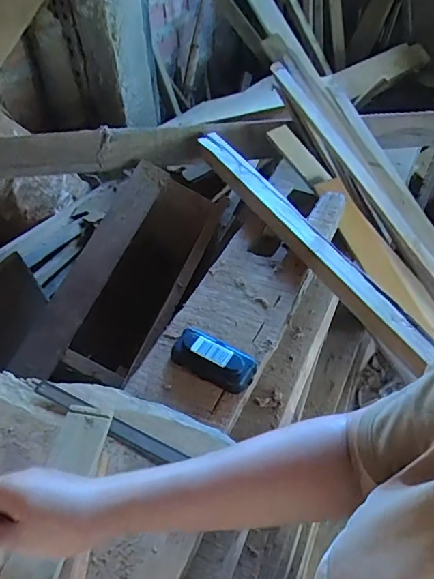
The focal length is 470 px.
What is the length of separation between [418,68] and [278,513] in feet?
7.201

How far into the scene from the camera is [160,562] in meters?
0.444

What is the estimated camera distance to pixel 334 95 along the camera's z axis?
99.4cm

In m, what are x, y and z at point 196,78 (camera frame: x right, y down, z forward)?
(-0.097, -0.984, 2.184)

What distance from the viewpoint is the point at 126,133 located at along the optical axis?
0.899 m

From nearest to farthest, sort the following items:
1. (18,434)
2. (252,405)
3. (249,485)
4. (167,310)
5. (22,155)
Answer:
(249,485) < (18,434) < (252,405) < (167,310) < (22,155)

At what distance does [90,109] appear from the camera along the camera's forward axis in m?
1.455

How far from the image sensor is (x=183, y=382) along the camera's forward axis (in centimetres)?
59.5

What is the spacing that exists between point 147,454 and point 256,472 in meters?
0.194

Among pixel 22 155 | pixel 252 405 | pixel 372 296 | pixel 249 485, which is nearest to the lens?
pixel 249 485

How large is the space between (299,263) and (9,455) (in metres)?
0.470

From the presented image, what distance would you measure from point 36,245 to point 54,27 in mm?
640

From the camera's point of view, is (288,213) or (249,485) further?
(288,213)

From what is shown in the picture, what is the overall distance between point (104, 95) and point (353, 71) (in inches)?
31.94

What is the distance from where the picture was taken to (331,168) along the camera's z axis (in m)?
0.911

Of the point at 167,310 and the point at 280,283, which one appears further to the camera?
the point at 167,310

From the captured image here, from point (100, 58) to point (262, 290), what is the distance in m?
0.967

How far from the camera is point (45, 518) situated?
33.2 cm

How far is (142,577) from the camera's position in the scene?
0.436 m

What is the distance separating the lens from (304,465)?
1.175 feet

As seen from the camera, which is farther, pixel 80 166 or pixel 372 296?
pixel 80 166

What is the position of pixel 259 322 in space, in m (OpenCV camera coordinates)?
(0.059, 0.046, 0.654)

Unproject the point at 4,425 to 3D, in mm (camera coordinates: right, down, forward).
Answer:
(-248, 159, 548)
